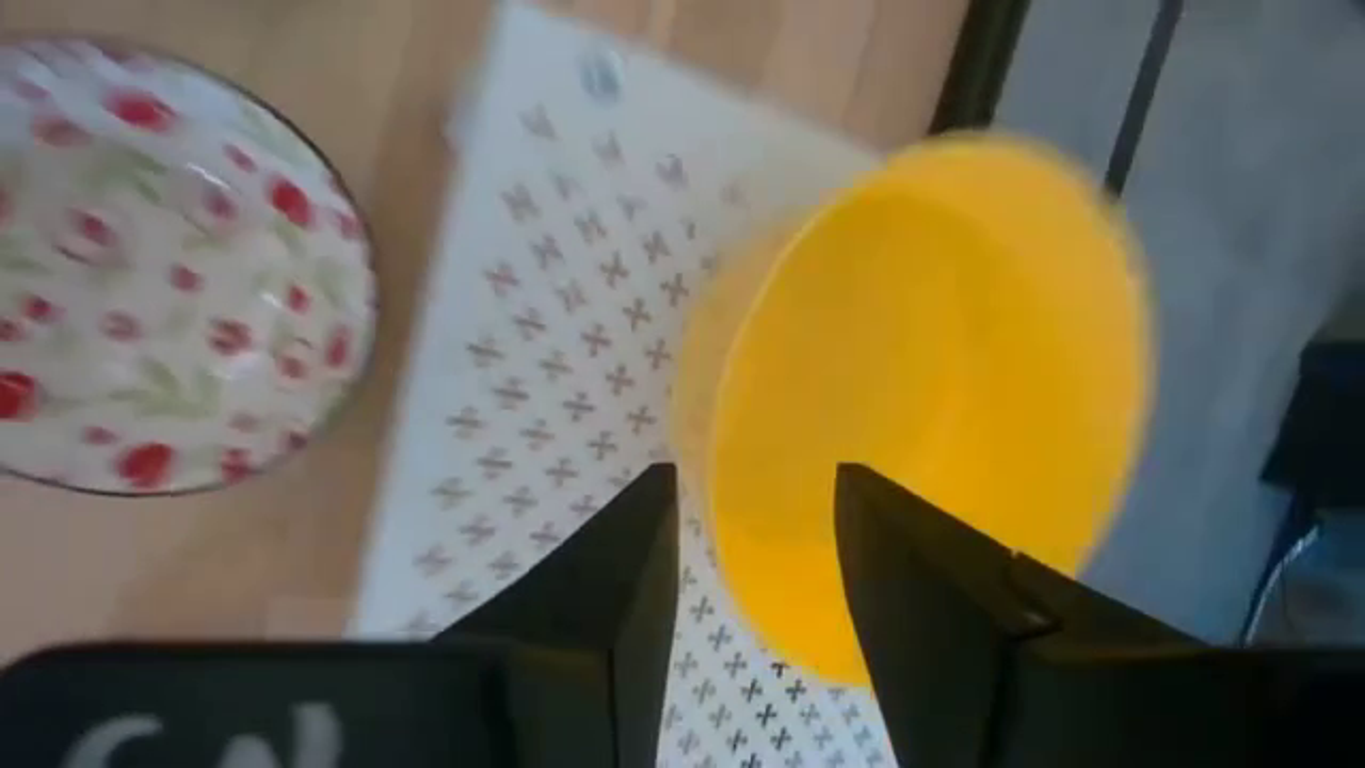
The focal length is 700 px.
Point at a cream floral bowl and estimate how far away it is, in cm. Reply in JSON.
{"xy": [186, 278], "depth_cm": 21.0}
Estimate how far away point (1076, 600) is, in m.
0.06
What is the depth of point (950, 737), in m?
0.07
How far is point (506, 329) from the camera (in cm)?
12.5
